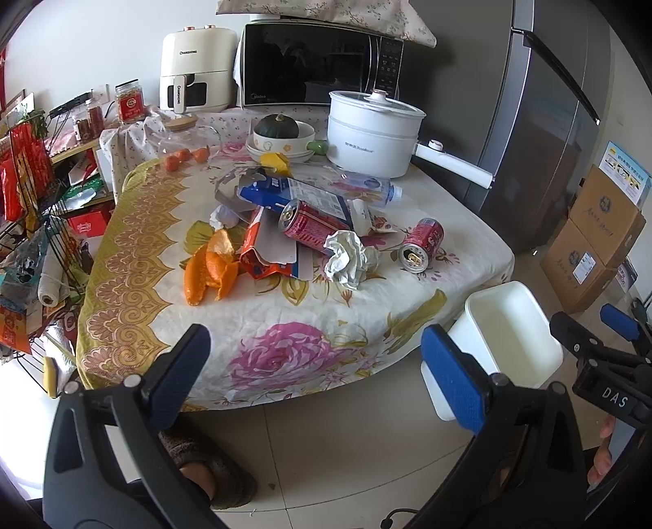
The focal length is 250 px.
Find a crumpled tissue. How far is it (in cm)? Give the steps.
Location: (346, 256)
Edges: (329, 279), (361, 241)
Size in the image = √((361 − 329)² + (279 − 241)²) = 50 px
Actual size ≈ 5.9 cm
Distance from the camera = focal length × actual size / size in the image = 250 × 5.9 / 50 = 29.5 cm
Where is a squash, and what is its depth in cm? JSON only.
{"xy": [276, 127], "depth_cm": 50.2}
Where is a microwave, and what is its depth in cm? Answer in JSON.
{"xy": [318, 65], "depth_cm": 52.4}
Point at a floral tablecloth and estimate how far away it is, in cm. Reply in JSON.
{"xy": [285, 346], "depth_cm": 26.4}
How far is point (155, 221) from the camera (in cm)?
38.2
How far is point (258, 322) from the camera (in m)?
0.271
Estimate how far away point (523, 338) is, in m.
0.400
